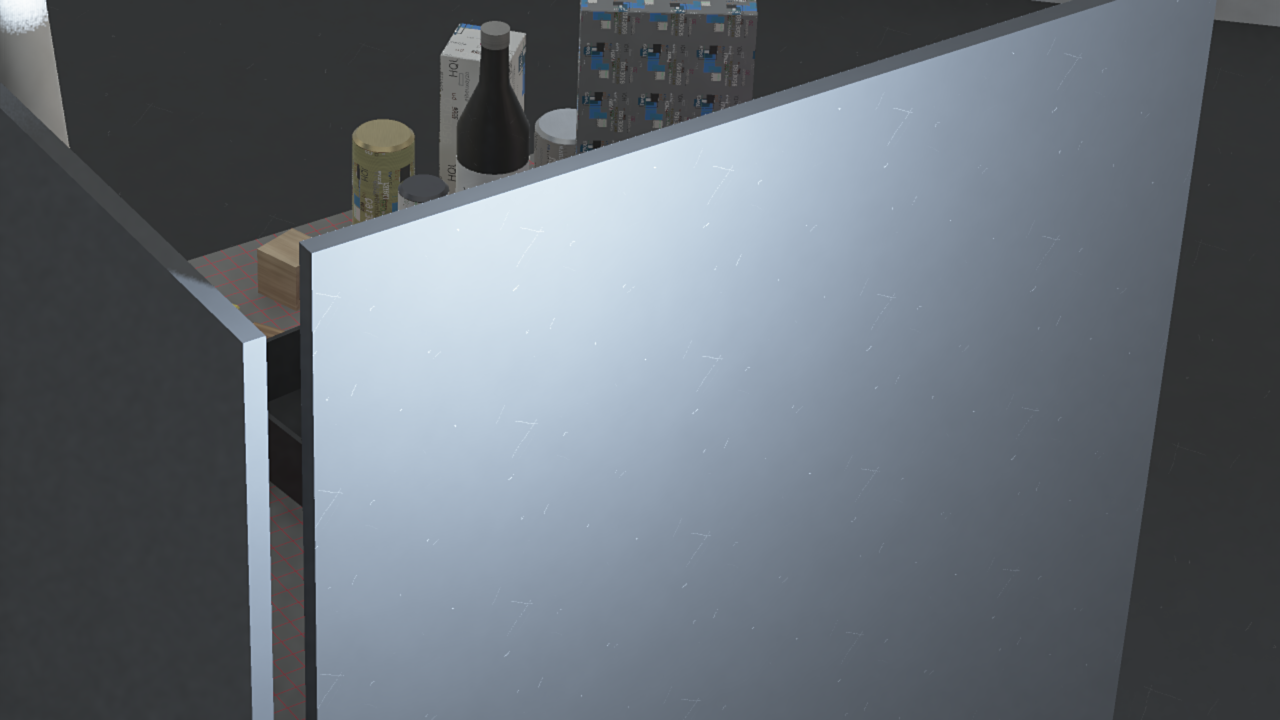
Measure the can near (x=380, y=167) to the surface at (x=32, y=31), straight line. Measure in meters. Round it. Just the number. Answer: 0.6
Compute the norm of the vector from the surface at (x=10, y=18) to the surface at (x=395, y=129). Measure in meters. Round it. Just the number. Answer: 0.7
What's the camera's distance to the surface at (x=663, y=247) (meters)? Round it. Just the number. Answer: 3.1
